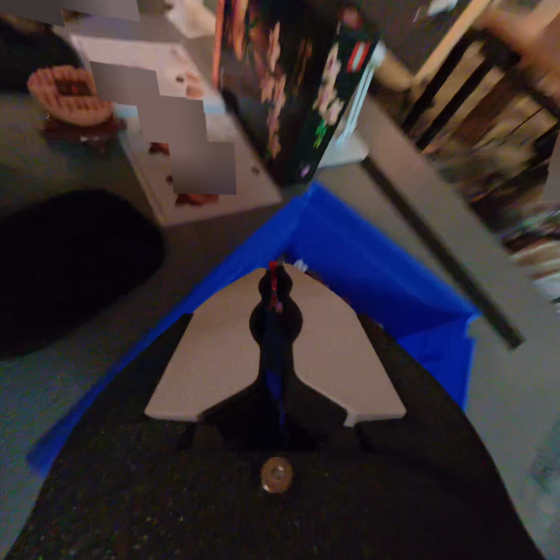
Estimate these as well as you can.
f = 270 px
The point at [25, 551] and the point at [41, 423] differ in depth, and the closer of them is the point at [25, 551].
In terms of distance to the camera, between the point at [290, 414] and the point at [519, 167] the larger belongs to the point at [519, 167].
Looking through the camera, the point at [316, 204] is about 11.0 inches away.
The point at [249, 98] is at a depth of 16.2 inches.
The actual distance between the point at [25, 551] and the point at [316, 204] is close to 11.0 inches.
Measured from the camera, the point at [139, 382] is 2.7 inches away.
